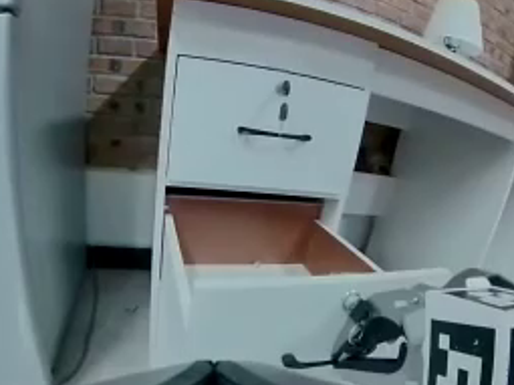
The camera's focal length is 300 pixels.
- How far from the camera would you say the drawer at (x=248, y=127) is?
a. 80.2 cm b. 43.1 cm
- b.
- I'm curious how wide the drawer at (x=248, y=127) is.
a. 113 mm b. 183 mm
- b.
